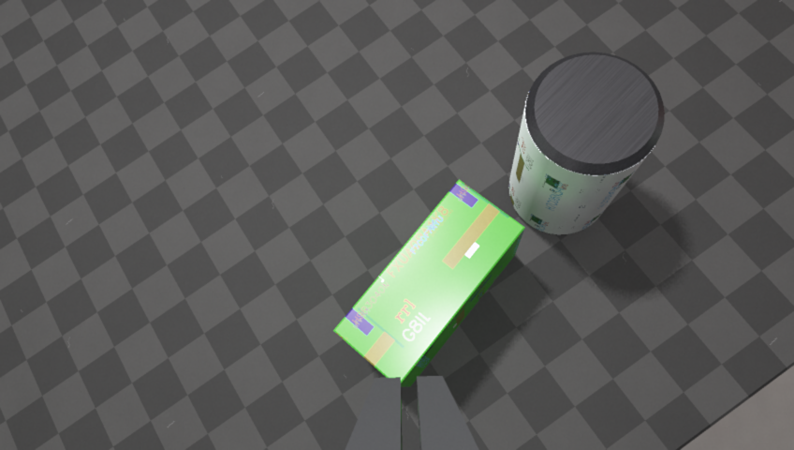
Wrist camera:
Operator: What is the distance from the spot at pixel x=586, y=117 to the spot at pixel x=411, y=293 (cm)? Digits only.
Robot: 12.8
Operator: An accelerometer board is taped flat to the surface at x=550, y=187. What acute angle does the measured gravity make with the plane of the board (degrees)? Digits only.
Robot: 0
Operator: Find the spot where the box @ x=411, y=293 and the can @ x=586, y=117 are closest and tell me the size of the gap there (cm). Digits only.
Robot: 2.2
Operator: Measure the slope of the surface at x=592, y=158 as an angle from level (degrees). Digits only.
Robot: 2
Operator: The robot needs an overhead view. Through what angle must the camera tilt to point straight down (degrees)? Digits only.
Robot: 17
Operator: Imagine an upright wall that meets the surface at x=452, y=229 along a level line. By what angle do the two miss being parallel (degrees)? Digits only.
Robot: 90
